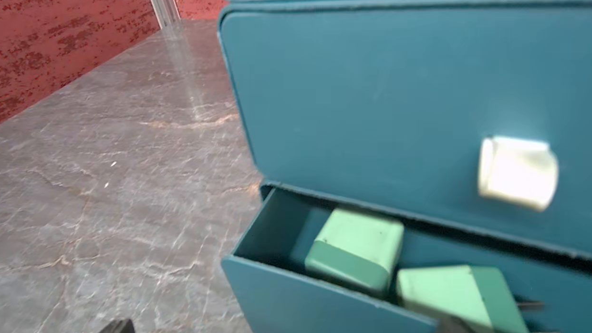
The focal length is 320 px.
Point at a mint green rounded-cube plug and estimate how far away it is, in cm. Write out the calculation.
Position in the image: (353, 254)
Endpoints: (317, 235), (396, 261)
Apparent size = √((396 − 317)² + (261 − 235)²) = 83 px
Physical size ≈ 4.0 cm
Distance from the camera = focal length × physical size ÷ apparent size = 320 × 4.0 ÷ 83 = 15.4 cm
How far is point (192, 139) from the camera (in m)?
0.328
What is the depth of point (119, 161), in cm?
31.8
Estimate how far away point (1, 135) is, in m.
0.400
